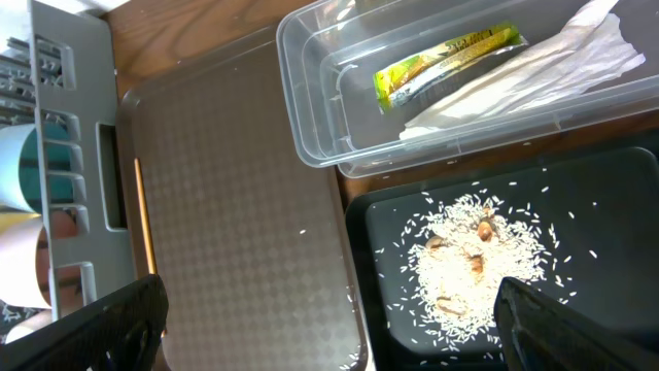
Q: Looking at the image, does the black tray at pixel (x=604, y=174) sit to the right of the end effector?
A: Yes.
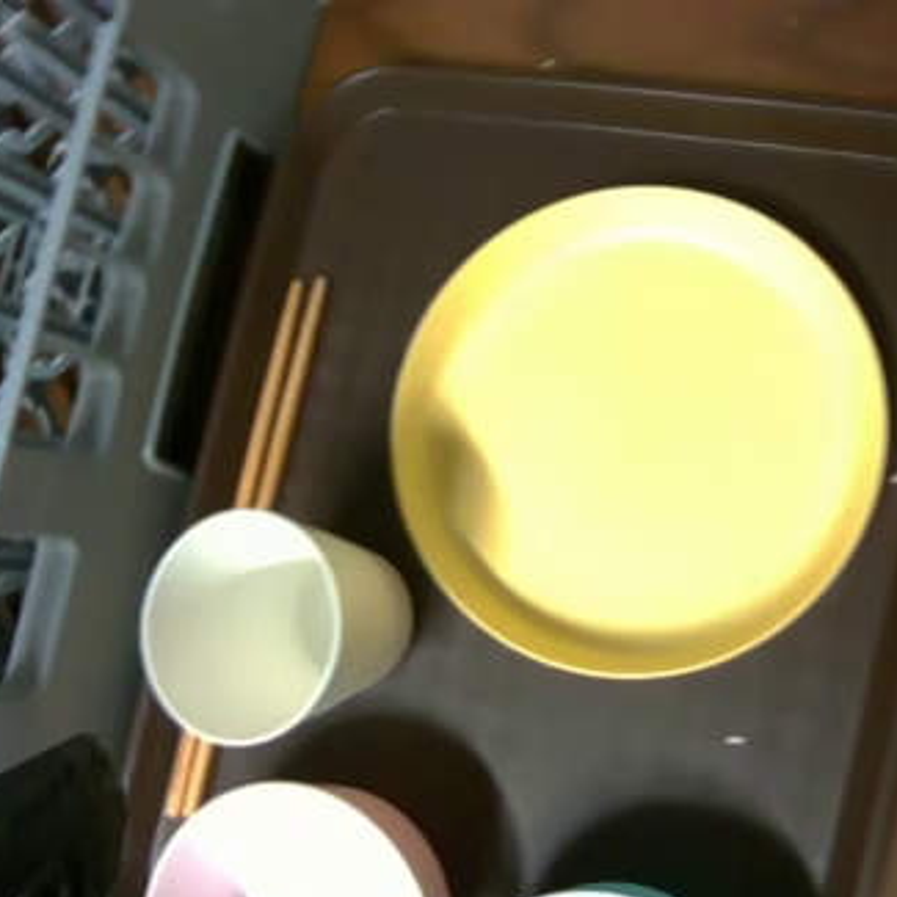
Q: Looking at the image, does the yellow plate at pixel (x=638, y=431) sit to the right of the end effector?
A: Yes.
